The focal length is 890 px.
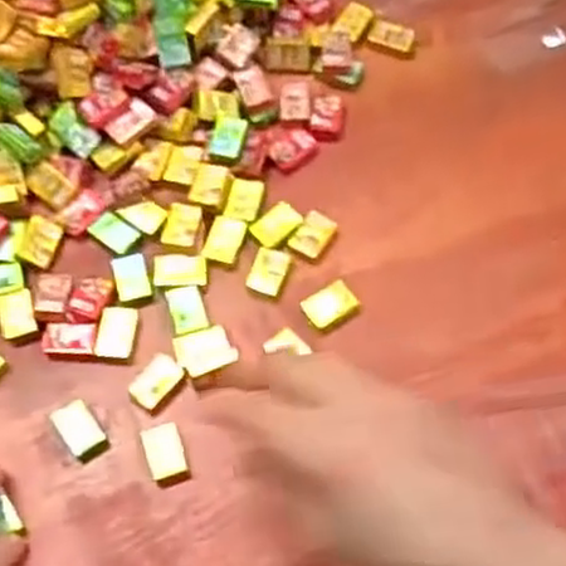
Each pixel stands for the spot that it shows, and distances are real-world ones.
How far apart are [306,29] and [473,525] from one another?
0.338 meters

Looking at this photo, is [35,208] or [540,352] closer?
[540,352]

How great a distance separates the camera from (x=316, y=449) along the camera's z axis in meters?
0.303

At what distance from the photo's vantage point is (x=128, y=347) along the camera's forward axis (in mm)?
443

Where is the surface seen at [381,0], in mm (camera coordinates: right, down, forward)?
(60, -172, 552)

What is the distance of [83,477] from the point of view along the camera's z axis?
0.419m

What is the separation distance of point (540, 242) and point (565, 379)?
0.261ft

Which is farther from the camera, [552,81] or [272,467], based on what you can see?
[552,81]

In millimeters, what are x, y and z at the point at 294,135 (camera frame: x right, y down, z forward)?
(7, -82, 499)

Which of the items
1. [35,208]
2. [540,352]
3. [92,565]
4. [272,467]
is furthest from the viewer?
[35,208]

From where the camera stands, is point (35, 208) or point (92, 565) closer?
point (92, 565)

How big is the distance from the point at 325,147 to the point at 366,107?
0.120 ft

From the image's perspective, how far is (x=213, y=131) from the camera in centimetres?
49.4

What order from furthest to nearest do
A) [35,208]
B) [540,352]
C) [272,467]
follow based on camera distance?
[35,208], [540,352], [272,467]

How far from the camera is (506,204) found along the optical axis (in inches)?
19.10

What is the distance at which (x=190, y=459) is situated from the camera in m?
0.419

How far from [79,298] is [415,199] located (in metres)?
0.186

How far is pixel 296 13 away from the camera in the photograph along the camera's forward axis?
1.746 ft

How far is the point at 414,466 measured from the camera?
297 mm

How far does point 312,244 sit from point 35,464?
178 millimetres

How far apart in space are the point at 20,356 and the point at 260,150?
0.553 feet

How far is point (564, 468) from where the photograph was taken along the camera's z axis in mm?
416

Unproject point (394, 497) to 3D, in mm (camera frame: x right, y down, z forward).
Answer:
(37, 72, 294)
